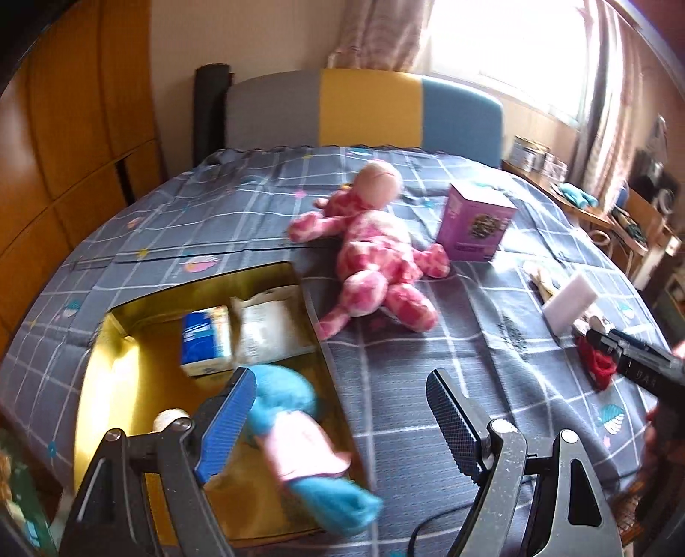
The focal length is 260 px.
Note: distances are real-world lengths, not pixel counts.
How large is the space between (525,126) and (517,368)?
4.826 ft

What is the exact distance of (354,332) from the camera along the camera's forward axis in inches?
11.95

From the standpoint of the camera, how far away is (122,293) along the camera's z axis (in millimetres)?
343

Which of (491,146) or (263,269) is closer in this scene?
(263,269)

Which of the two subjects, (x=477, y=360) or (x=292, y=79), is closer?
(x=477, y=360)

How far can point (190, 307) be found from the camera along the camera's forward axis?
11.86 inches

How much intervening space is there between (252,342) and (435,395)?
0.193m

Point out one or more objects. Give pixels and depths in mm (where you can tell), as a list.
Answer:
- white block (570, 302)
- purple box (478, 227): 354 mm
- white packet (268, 328): 260 mm
- blue tissue pack (204, 341): 242 mm
- gold tray (103, 386)
- pink spotted plush (377, 262): 272 mm

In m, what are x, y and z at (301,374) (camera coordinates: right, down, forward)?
(-0.038, 0.073, 0.245)

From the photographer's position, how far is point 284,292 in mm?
301

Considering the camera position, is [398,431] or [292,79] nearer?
[398,431]

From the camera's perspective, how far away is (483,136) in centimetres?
78.3

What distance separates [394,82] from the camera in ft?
2.316

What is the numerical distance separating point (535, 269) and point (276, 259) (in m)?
0.474

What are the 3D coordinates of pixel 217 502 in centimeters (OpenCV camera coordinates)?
(-10.8, 17.9, 16.0)

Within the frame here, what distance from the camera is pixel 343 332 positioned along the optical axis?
11.80 inches

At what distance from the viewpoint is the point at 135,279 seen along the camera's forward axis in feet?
1.201

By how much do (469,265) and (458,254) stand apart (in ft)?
0.093
